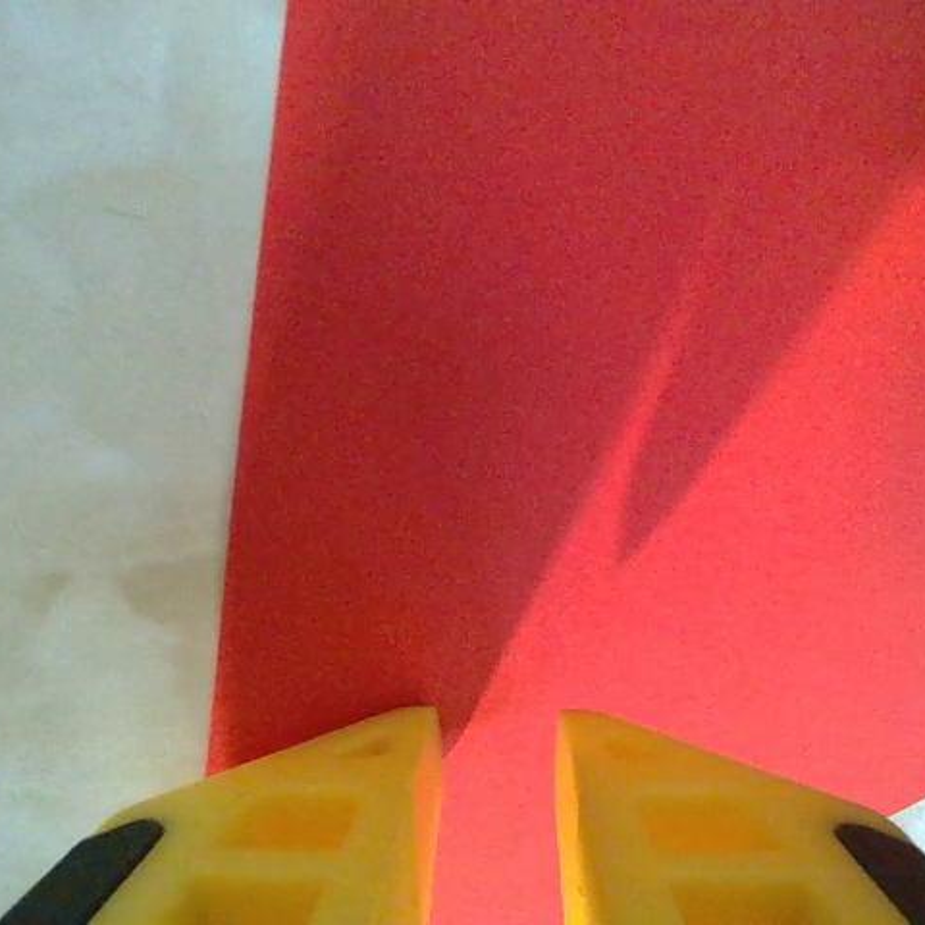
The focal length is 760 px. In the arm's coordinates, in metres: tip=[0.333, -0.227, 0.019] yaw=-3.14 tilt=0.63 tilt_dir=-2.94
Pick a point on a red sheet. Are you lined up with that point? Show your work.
Red sheet: pixel (663, 384)
Where the gripper would land, going straight down: (478, 728)
Gap right in the picture: about 0.026 m
Gap up in the picture: about 0.042 m
Picture right, in the arm's axes = (cos(yaw), sin(yaw)) = (cos(-3.14), sin(-3.14)) = (-1.000, -0.002)
Picture up, in the arm's axes = (-sin(yaw), cos(yaw)) = (0.002, -1.000)
Move = gap right * picture right + gap up * picture up = 0.026 * (-1.000, -0.002) + 0.042 * (0.002, -1.000) = (-0.026, -0.042) m
Goal = tip + move = (0.333, -0.227) + (-0.026, -0.042) = (0.307, -0.269) m
Length of the move = sqrt((-0.026)^2 + (-0.042)^2) = 0.049 m
Lined up (within 0.02 m)? 0.049 >= 0.02, so no
